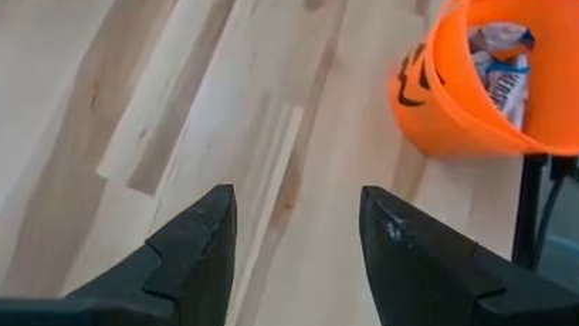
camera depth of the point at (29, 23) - 32.0 cm
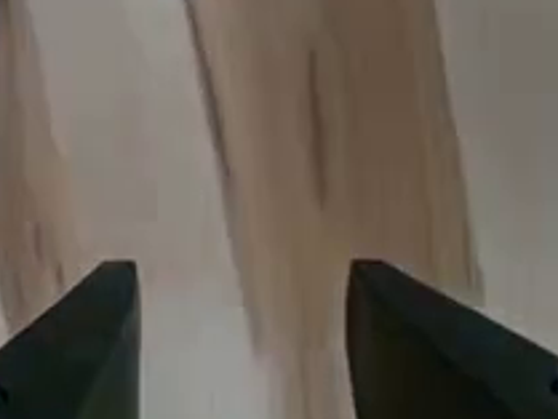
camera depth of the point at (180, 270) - 16.0 cm
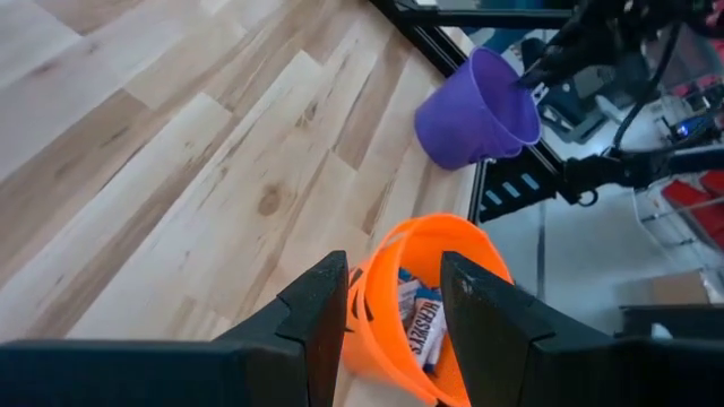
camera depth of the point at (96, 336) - 23.5 cm
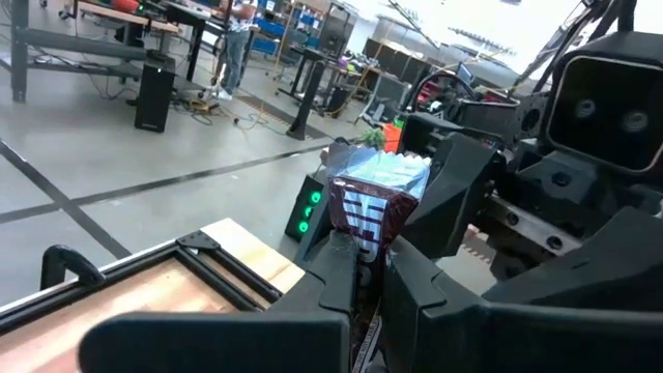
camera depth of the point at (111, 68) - 339.4 cm
